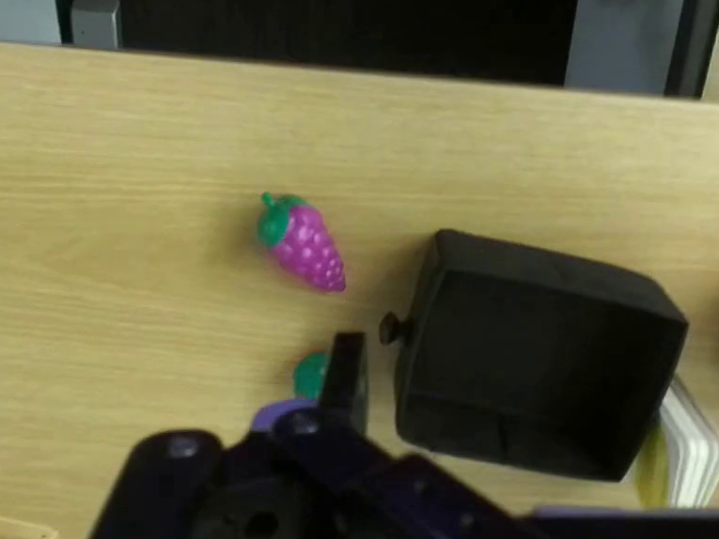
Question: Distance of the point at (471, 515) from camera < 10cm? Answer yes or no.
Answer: Yes.

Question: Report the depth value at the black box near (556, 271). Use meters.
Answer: 0.432m.

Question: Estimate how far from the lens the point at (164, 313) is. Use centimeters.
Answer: 52.1cm.

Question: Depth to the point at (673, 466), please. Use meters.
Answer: 0.432m.

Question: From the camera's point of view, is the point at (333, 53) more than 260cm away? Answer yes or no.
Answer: No.

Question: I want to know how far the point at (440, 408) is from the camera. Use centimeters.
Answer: 50.4cm.

